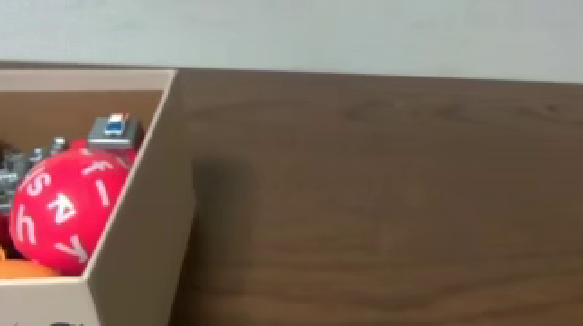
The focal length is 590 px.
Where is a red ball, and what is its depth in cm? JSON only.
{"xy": [67, 193], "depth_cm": 27.3}
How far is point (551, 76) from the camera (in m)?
0.611
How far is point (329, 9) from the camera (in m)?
0.574
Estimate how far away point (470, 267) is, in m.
0.364
